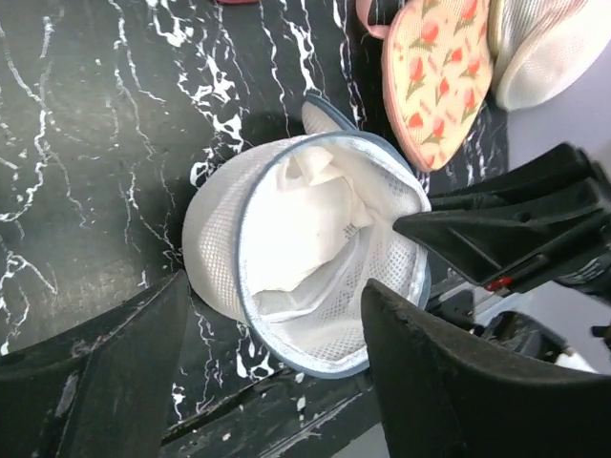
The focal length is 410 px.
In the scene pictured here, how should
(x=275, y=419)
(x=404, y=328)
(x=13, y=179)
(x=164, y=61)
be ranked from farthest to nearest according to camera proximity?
(x=275, y=419), (x=164, y=61), (x=13, y=179), (x=404, y=328)

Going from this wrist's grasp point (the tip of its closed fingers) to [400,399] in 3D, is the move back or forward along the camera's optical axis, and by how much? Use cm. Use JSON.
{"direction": "back", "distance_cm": 4.9}

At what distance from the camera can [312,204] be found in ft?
1.033

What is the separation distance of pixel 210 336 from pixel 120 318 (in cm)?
27.4

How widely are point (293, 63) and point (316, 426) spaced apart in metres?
0.378

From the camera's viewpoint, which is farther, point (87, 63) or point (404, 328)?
point (87, 63)

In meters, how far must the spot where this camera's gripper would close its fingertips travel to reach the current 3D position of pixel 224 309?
0.155

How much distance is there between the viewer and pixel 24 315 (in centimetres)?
26.5

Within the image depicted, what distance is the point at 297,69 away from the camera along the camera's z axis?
0.396 m

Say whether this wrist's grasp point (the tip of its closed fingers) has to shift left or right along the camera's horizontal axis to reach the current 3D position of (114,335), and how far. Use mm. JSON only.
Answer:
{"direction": "left", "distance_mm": 29}

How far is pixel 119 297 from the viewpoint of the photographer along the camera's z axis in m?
0.305

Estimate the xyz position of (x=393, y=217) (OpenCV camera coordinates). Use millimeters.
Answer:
(63, -8, 301)

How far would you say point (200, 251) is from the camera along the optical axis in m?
0.280

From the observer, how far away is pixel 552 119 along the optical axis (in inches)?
25.52

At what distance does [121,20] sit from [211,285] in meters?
0.204

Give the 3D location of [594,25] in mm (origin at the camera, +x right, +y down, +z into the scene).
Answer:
(345, -244, 516)

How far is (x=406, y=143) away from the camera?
438 mm

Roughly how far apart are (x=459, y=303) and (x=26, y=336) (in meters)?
0.535

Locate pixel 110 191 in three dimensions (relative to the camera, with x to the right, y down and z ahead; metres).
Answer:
(-0.144, -0.028, 0.295)

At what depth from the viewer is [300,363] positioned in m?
0.249

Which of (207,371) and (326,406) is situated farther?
(326,406)

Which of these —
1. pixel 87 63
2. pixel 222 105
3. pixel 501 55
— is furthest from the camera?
pixel 501 55

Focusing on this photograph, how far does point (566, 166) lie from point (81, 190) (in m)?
0.325

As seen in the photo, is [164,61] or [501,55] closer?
[164,61]

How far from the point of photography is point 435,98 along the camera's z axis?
0.464m

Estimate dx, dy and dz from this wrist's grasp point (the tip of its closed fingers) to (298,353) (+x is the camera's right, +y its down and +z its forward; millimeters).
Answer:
(7, 57, 105)
